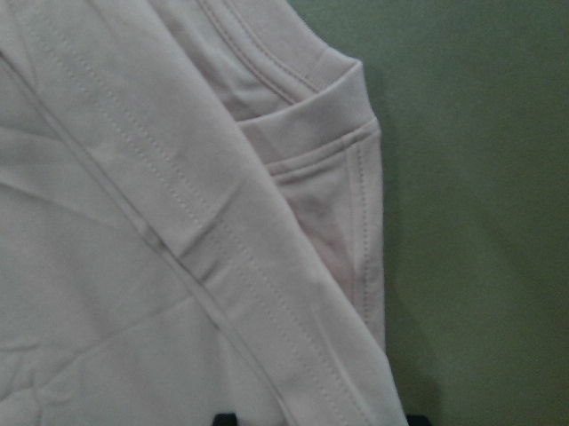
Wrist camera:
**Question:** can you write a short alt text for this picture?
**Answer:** a pale, folded garment with stitched edges lying on a green surface.

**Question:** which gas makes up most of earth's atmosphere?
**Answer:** nitrogen

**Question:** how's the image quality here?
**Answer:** it's dim and a bit soft, with muted colours.

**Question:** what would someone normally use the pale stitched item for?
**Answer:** wearing as clothing

**Question:** What's the range from the camera to the surface at (206, 307)? Give it in cm. Answer in JSON.
**Answer:** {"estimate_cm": 14.0}

**Question:** How far from the surface at (397, 177) is the stitched hem @ (356, 267)? Give it in cm. Answer in JSON.
**Answer:** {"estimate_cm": 3.4}

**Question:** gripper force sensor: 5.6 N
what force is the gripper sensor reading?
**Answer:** 5.6 N

